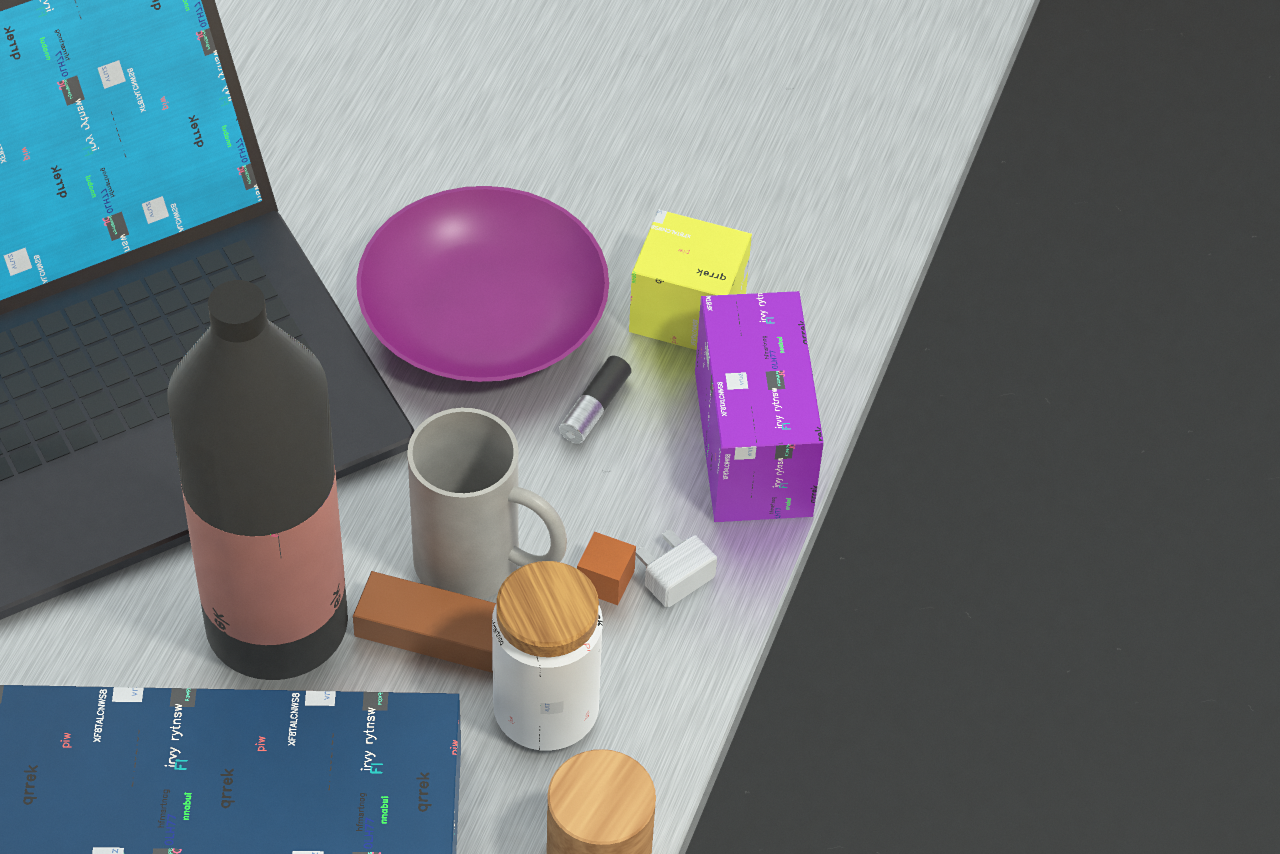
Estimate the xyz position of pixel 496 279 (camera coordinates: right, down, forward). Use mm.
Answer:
(-97, -99, 1929)

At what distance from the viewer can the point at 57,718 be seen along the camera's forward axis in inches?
64.97

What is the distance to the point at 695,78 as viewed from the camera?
80.77 inches

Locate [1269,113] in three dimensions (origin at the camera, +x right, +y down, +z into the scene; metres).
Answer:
(0.670, -0.334, 3.045)

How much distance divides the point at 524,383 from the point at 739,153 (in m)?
0.253

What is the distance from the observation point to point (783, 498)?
1.806 meters

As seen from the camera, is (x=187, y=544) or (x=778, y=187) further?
(x=778, y=187)

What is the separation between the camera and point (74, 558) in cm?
177.5

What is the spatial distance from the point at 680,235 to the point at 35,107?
427 millimetres

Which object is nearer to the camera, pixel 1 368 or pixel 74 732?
pixel 74 732

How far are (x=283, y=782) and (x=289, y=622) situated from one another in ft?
0.353

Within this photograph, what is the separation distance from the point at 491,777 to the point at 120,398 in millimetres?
364

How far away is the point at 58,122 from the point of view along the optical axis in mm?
1864

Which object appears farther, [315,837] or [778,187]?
[778,187]

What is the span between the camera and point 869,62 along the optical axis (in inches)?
81.37

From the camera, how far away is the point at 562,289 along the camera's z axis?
1.921 meters

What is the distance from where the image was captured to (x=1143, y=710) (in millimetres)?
2598
